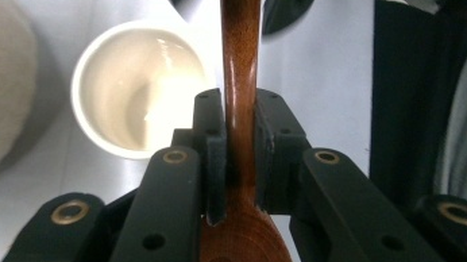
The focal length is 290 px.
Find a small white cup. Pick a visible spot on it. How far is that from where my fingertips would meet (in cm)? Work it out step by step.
Where the fingertips would meet: pixel (227, 129), depth ~ 10.8 cm
Small white cup: pixel (142, 73), depth ~ 17.3 cm
Forward = object depth - fingertip depth = 17.3 - 10.8 = 6.5 cm
Right of the fingertips ~ -4.7 cm
Down from the fingertips ~ -3.6 cm
Straight-line distance = sqrt(forward**2 + right**2 + down**2) = sqrt(6.5**2 + (-4.7)**2 + (-3.6)**2) = 8.8 cm
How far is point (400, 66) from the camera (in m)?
0.276
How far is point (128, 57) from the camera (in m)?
0.147
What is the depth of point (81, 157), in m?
0.193
